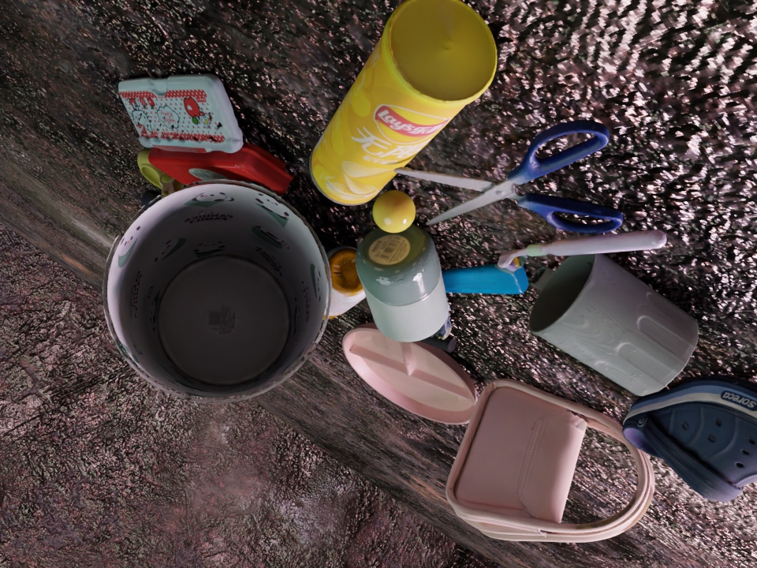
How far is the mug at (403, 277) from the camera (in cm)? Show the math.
Opposite edges: (412, 226), (412, 342)
Real span across the view: about 12.1 cm
Span in the image = 342 - 226 = 116 px
Focal length: about 720 px
Depth = focal length * real span / span in the image = 720 * 12.1 / 116 = 75.1 cm
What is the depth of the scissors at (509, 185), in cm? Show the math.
Opposite edges: (396, 172), (608, 136)
Real span across the view: about 15.3 cm
Span in the image = sqrt((608 - 396)^2 + (172 - 136)^2) = 215 px
Depth = focal length * real span / span in the image = 720 * 15.3 / 215 = 51.2 cm
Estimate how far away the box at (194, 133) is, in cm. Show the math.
Opposite edges: (119, 83), (286, 191)
Real span across the view: about 21.6 cm
Span in the image = sqrt((286 - 119)^2 + (191 - 83)^2) = 199 px
Depth = focal length * real span / span in the image = 720 * 21.6 / 199 = 78.2 cm
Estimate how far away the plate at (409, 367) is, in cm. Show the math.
Opposite edges: (342, 338), (475, 404)
Real span across the view: about 22.5 cm
Span in the image = sqrt((475 - 342)^2 + (404 - 338)^2) = 148 px
Depth = focal length * real span / span in the image = 720 * 22.5 / 148 = 109.5 cm
